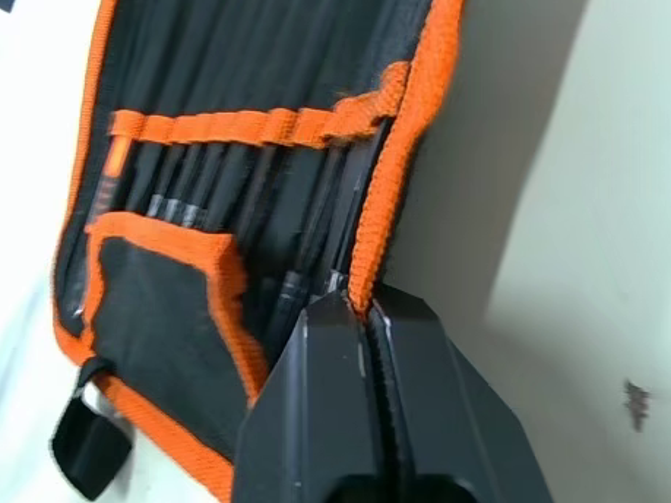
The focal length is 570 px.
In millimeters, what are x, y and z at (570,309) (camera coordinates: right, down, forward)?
(36, 9, 90)

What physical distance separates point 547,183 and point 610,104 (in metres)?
0.01

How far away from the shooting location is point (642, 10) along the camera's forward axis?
0.318ft

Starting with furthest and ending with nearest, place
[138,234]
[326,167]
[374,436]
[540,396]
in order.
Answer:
[138,234] → [326,167] → [540,396] → [374,436]

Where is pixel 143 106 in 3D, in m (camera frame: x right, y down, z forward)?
(-0.064, -0.048, 0.191)

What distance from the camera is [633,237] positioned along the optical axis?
0.288ft

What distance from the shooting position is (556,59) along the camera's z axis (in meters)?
0.10

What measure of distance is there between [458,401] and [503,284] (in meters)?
0.04

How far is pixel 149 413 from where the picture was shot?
0.14 m

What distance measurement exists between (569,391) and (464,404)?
1.09 inches

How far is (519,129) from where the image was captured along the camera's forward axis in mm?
103

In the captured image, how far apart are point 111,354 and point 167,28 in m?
0.11

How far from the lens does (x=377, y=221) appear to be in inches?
3.67

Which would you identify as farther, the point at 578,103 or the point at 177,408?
the point at 177,408

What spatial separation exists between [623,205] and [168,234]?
0.10 metres

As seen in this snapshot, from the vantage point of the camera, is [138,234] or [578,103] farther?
[138,234]

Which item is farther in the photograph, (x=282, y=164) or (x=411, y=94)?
(x=282, y=164)

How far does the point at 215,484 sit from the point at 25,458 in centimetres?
15.1

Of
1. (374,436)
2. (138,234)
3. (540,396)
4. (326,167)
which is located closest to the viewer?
(374,436)

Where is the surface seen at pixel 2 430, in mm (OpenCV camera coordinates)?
(-152, 81, 251)

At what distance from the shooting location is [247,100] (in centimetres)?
14.7

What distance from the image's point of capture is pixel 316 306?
86mm

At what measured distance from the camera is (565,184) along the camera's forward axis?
96 mm
